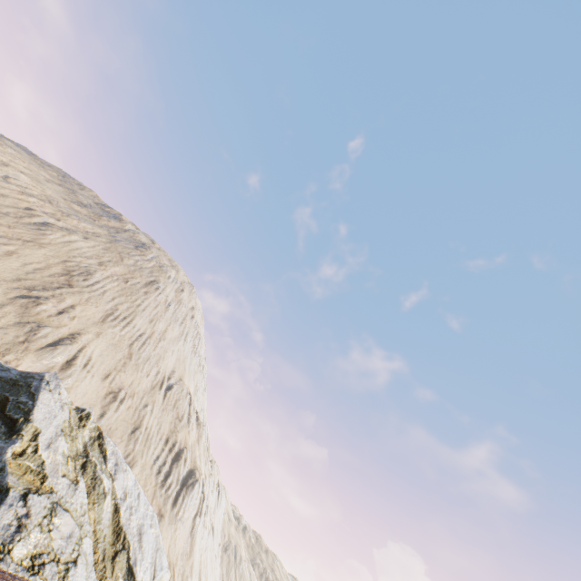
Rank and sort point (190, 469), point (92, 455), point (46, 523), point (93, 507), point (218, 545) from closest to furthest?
point (46, 523) < point (93, 507) < point (92, 455) < point (190, 469) < point (218, 545)

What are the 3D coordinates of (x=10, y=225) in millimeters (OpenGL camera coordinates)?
(-33983, 7876, -35250)

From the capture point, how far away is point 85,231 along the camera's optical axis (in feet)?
167

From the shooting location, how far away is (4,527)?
9039 mm

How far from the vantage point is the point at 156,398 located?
145 ft

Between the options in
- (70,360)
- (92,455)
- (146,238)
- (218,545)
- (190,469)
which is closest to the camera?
(92,455)

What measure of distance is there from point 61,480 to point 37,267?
33.4 metres

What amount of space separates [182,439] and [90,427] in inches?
1328

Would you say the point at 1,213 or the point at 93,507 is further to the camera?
the point at 1,213

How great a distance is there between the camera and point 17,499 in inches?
389

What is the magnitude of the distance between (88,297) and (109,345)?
24.1 feet

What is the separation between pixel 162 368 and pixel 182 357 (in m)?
13.1

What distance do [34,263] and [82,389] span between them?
1658cm

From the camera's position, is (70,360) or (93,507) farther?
(70,360)

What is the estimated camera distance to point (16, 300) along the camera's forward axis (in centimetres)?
2927

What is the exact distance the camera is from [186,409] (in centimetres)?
5128

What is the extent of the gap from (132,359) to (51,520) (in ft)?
118

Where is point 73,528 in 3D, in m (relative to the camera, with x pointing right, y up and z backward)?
(-8.40, -9.20, -11.22)

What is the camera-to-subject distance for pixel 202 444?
51531 mm

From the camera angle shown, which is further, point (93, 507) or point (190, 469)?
point (190, 469)

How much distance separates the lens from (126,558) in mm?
13055

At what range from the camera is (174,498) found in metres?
35.7

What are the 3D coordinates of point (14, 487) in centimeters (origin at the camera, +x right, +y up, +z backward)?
(-957, -683, -1005)
